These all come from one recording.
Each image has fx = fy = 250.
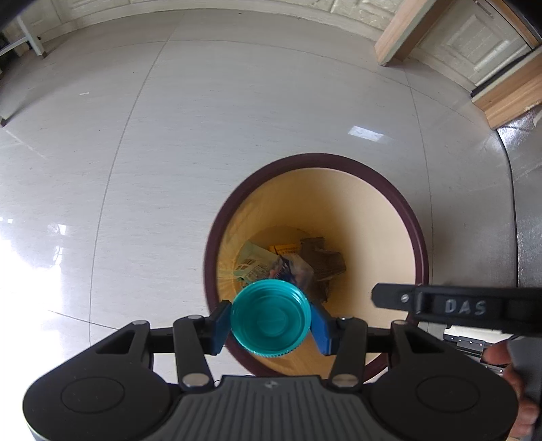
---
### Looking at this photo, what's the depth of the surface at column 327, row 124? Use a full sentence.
In camera coordinates, the surface at column 327, row 124 has a depth of 53.3 cm.

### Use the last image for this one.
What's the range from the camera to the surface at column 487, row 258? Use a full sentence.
Relative to the camera, the surface at column 487, row 258 sits at a depth of 57.1 cm.

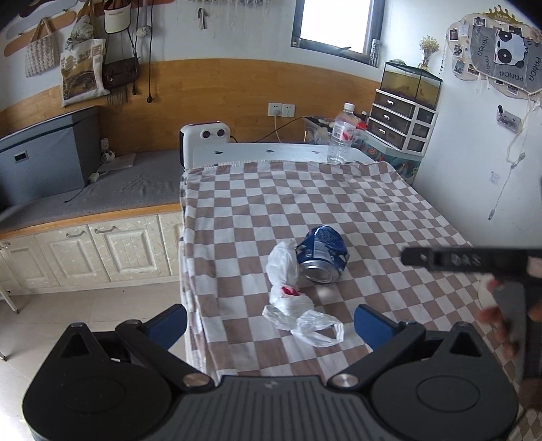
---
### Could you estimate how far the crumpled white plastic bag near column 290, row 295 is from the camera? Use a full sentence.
From where the picture was taken, the crumpled white plastic bag near column 290, row 295 is about 32.3 cm away.

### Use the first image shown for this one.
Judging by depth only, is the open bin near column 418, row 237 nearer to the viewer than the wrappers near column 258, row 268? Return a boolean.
True

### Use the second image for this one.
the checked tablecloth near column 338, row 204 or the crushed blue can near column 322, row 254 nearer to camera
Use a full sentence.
Of the checked tablecloth near column 338, row 204 and the crushed blue can near column 322, row 254, the lower depth value goes to the crushed blue can.

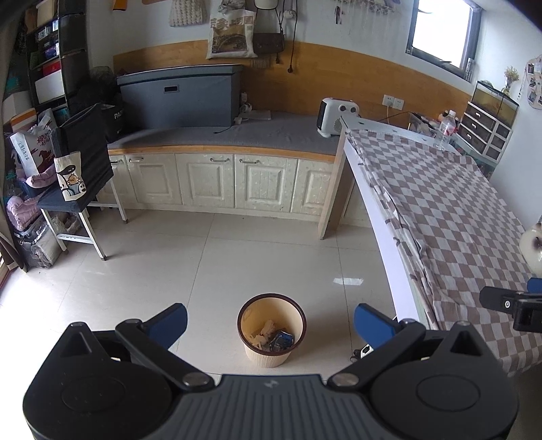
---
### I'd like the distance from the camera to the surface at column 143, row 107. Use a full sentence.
Looking through the camera, the surface at column 143, row 107 is about 120.0 cm away.

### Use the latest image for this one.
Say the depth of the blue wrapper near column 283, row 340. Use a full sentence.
As far as I can tell, the blue wrapper near column 283, row 340 is 93.2 cm from the camera.

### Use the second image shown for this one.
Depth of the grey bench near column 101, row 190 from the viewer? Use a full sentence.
The grey bench near column 101, row 190 appears at a camera distance of 92.7 cm.

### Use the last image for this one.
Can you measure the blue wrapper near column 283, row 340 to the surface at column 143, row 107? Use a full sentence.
A straight line from the blue wrapper near column 283, row 340 to the surface at column 143, row 107 would be 147.1 cm long.

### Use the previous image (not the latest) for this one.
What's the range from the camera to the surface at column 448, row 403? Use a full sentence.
The range from the camera to the surface at column 448, row 403 is 4.2 cm.

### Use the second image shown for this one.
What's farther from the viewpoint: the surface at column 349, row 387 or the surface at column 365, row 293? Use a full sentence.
Comparing the surface at column 365, row 293 and the surface at column 349, row 387, the more distant object is the surface at column 365, row 293.

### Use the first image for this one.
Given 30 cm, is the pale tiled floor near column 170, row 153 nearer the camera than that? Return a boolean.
False

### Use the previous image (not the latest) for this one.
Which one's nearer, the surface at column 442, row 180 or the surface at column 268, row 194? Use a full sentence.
Comparing how far the surface at column 442, row 180 and the surface at column 268, row 194 are from the camera, the nearer is the surface at column 268, row 194.

